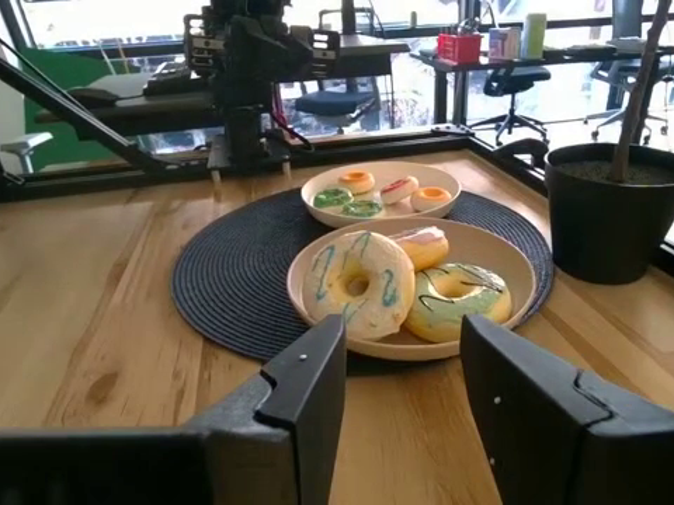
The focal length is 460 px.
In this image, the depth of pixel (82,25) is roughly 3.19 metres.
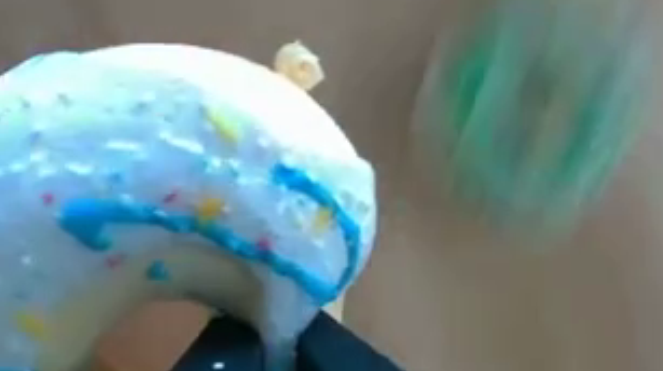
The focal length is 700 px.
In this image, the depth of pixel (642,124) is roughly 0.19 metres.
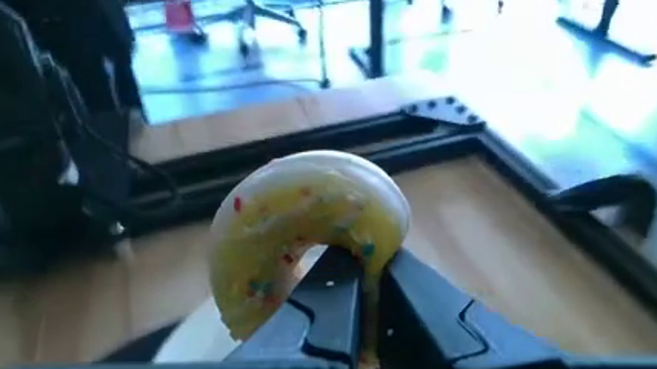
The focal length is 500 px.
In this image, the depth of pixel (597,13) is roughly 3.34 metres.
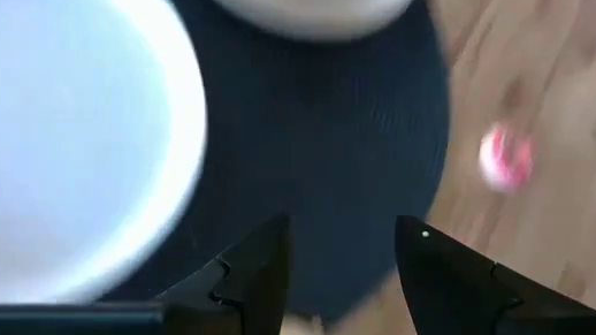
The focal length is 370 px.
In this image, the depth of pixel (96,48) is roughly 0.21 metres.
